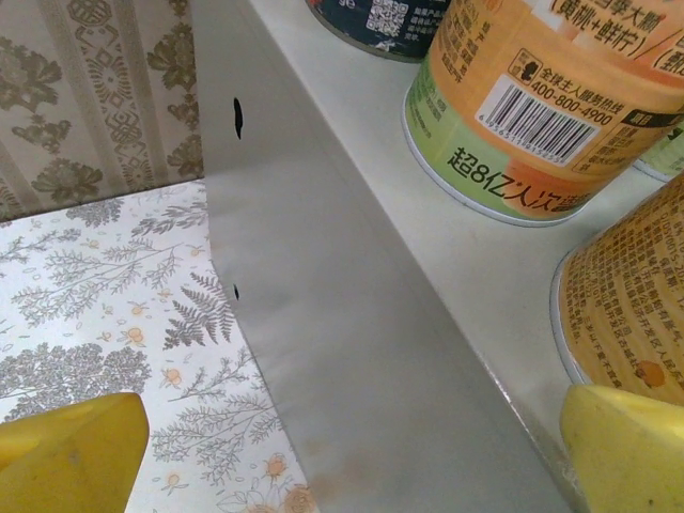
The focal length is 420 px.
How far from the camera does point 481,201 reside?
12.2 centimetres

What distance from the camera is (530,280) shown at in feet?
0.398

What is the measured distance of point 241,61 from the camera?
0.607 feet

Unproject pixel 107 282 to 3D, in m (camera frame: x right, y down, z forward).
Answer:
(-0.254, 0.027, 0.441)

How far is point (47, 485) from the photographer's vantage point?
67 millimetres

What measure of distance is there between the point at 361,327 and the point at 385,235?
5.1 cm

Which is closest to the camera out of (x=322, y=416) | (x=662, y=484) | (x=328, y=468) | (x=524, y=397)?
(x=662, y=484)

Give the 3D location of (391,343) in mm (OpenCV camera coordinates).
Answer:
(16, 30, 145)

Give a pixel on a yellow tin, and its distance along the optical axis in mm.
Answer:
(632, 289), 94 mm

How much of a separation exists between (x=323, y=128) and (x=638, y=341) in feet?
0.345

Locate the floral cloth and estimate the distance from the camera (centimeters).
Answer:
(106, 278), 44.2 centimeters

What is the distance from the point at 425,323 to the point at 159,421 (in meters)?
0.359

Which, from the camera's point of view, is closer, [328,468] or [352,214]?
[352,214]

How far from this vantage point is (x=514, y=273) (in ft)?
0.397

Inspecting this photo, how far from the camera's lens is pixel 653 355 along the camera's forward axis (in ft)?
0.288

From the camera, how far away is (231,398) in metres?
0.413

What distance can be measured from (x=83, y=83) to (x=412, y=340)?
41.0cm

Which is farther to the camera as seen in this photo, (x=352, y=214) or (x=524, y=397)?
(x=352, y=214)

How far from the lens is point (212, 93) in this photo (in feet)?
0.803
